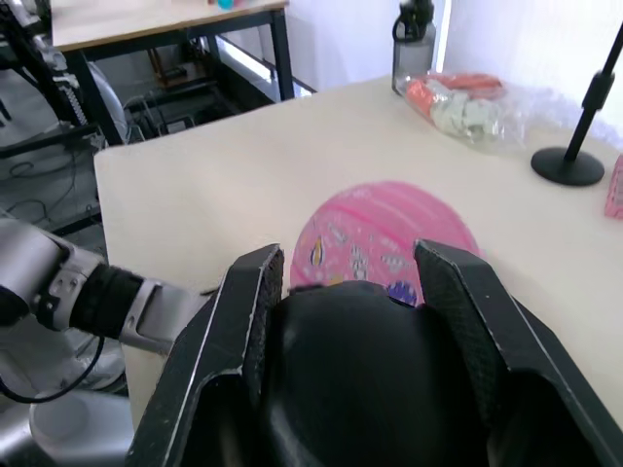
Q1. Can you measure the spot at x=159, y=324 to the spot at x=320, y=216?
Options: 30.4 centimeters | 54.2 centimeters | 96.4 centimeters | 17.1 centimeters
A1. 17.1 centimeters

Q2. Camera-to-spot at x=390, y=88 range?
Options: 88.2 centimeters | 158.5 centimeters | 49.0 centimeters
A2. 88.2 centimeters

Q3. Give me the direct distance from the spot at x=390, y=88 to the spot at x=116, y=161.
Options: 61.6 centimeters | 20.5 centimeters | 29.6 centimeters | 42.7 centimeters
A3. 61.6 centimeters

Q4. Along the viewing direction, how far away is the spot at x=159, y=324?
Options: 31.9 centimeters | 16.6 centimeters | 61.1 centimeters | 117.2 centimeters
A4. 31.9 centimeters

